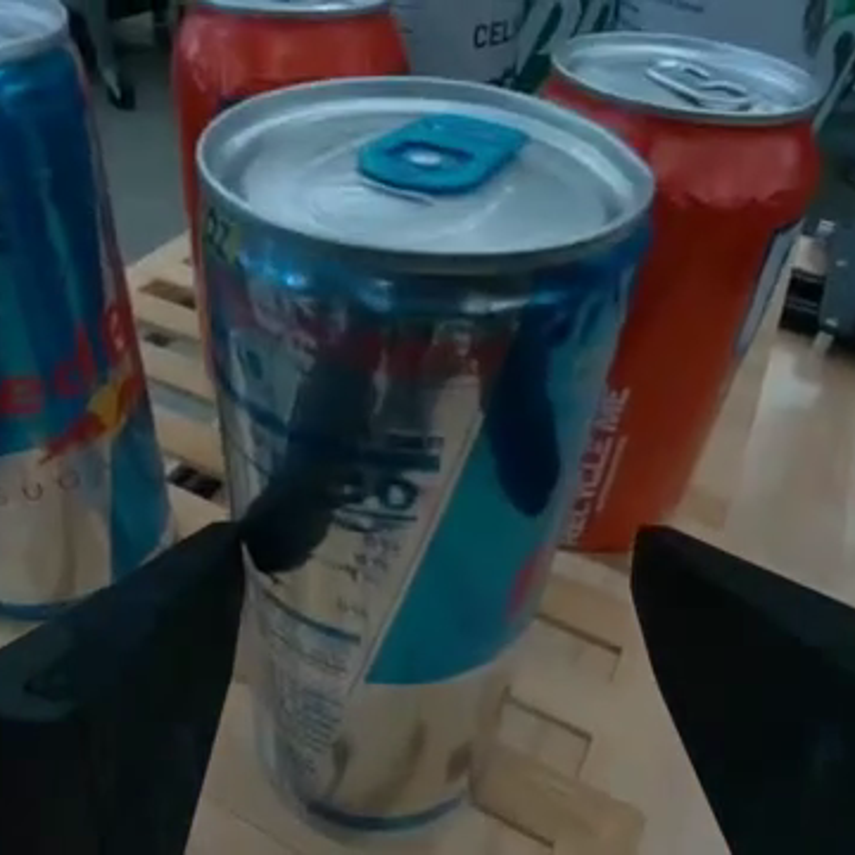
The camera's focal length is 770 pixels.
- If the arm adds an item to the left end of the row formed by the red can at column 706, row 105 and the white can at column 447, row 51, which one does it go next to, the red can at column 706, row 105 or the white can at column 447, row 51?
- the white can
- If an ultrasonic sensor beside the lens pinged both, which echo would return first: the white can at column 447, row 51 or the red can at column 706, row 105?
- the red can
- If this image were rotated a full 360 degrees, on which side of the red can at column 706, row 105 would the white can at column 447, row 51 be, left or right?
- left
